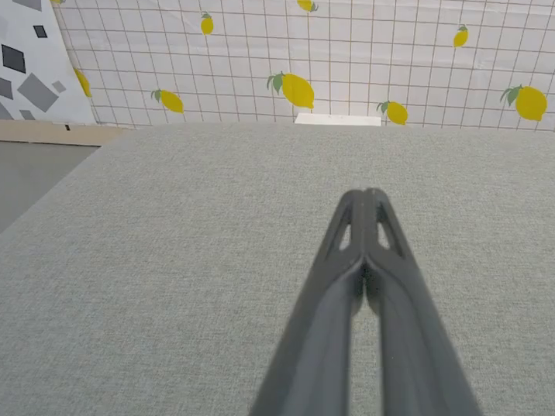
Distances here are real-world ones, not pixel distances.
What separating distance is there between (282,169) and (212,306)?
160 millimetres

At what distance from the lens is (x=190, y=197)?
366 mm

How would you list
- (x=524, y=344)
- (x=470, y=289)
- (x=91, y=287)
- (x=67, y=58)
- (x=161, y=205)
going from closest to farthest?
(x=524, y=344) < (x=470, y=289) < (x=91, y=287) < (x=161, y=205) < (x=67, y=58)

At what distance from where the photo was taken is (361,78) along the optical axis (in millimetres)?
885

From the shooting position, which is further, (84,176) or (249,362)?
(84,176)

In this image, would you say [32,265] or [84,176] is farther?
[84,176]

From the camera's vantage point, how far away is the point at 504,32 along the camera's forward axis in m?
0.739

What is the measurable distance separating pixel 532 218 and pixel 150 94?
0.982 m

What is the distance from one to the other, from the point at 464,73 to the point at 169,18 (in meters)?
0.708

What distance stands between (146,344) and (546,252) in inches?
11.04

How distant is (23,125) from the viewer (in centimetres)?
120.8

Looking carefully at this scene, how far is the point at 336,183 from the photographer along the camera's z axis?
34.9 cm

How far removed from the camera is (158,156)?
0.441 metres

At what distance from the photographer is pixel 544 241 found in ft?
0.851

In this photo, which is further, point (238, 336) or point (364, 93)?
point (364, 93)

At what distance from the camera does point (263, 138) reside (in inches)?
17.62

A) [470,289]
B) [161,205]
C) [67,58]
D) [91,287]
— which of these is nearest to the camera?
[470,289]

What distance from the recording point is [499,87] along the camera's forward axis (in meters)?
0.814

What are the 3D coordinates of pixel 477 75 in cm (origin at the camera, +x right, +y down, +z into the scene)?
(47.2, -31.6, 81.1)

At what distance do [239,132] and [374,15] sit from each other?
0.530 m

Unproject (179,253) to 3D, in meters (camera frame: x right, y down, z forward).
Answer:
(-0.073, 0.034, 0.312)

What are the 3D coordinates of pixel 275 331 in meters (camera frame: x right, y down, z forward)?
(0.000, 0.076, 0.245)

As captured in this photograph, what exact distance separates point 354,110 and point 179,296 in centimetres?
77.6
